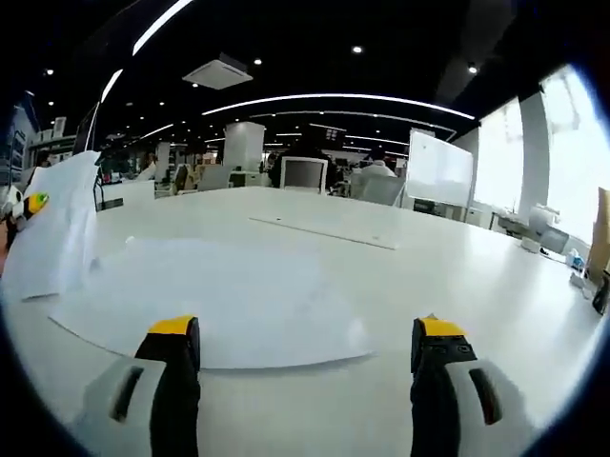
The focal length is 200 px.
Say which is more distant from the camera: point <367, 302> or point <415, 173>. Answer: point <415, 173>
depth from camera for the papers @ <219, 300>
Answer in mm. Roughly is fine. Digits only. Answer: 153
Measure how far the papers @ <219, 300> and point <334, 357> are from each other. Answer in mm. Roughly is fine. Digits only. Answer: 103
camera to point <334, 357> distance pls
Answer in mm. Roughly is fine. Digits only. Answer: 110
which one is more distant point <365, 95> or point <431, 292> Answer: point <365, 95>
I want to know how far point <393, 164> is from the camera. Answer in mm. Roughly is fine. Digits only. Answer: 5069
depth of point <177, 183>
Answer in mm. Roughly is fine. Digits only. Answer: 2098
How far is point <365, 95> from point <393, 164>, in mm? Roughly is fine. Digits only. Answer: 2409
